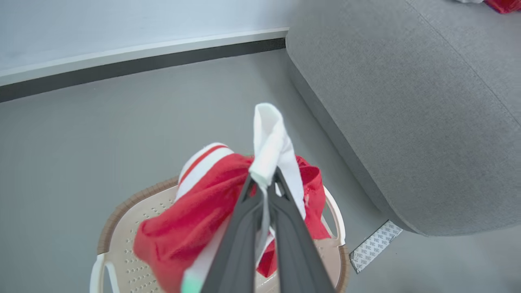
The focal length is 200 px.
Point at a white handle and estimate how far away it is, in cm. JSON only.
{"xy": [339, 240], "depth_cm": 27.5}
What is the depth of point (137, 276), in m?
0.24
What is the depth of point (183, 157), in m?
0.43
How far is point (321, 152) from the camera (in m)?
0.52
